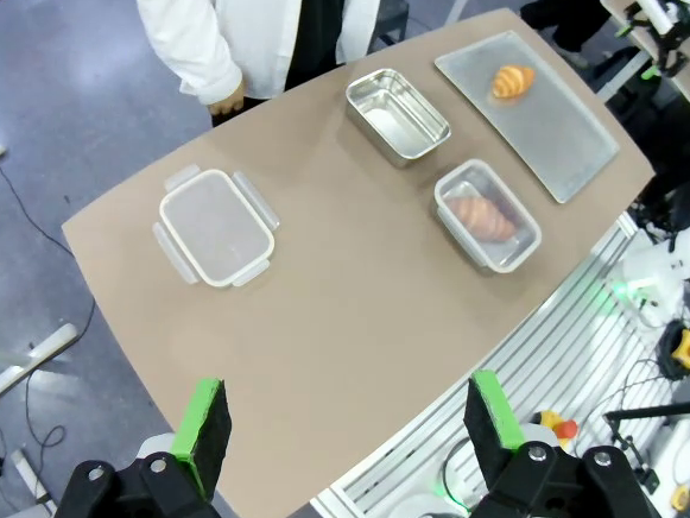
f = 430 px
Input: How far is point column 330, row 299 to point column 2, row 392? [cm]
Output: 152.5 centimetres.
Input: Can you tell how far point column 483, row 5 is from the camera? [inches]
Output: 90.7 inches.
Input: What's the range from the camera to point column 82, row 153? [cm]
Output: 159.9 centimetres.
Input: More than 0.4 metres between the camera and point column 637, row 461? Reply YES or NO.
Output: YES.
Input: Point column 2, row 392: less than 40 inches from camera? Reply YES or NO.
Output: NO.
